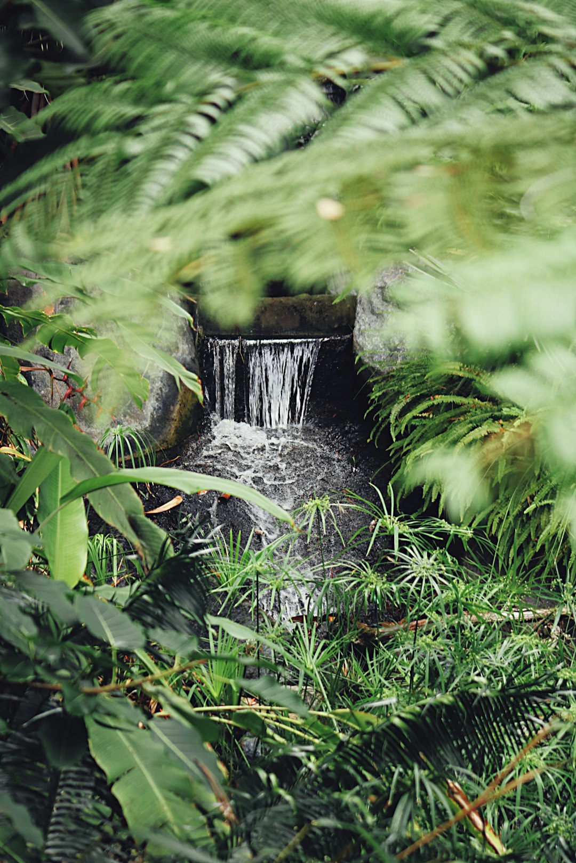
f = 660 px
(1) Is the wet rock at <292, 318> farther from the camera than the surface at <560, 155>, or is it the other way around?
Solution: wet rock at <292, 318>
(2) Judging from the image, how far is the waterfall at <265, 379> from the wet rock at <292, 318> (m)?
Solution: 0.66
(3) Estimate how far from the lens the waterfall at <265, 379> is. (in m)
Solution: 3.51
